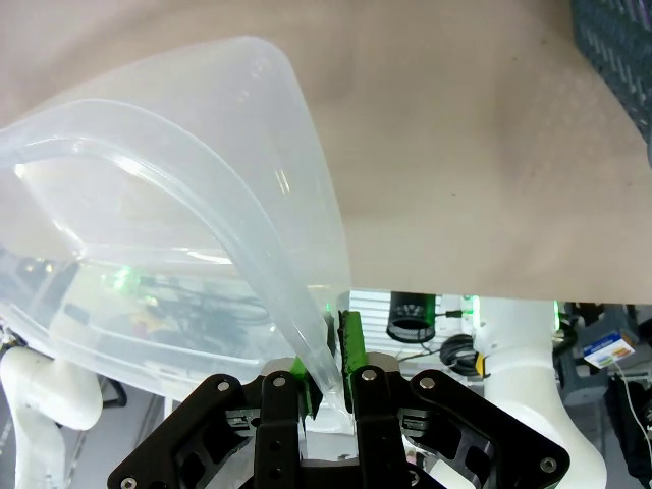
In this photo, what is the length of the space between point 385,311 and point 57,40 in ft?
1.957

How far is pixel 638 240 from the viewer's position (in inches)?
11.39

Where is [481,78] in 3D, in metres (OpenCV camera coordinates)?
(0.108, -0.121, 0.225)

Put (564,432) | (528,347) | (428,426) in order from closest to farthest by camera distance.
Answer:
1. (428,426)
2. (564,432)
3. (528,347)

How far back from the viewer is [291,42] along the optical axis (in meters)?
0.231

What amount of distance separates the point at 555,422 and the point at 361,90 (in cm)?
44.7

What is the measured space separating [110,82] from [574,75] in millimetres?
373

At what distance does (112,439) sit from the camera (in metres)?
2.576

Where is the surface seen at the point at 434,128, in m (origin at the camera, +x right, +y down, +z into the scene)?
(0.082, -0.094, 0.264)

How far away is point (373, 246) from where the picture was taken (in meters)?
0.377

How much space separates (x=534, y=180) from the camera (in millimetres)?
276

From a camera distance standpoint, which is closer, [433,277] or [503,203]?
[503,203]

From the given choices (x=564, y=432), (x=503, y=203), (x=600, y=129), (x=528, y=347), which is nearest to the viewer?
(x=600, y=129)

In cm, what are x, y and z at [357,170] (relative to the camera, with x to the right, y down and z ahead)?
(2.6, -6.9, 30.9)

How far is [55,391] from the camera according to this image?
1.673 feet

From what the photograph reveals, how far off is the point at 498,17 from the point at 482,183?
14.1cm

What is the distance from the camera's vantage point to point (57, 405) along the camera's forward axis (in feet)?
1.661

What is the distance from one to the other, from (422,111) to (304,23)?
10.6 centimetres

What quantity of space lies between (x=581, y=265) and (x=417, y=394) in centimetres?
34.0

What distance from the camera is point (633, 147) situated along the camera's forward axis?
223 mm

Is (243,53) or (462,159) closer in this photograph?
(243,53)

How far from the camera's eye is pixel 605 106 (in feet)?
0.682

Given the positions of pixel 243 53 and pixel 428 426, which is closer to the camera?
pixel 428 426
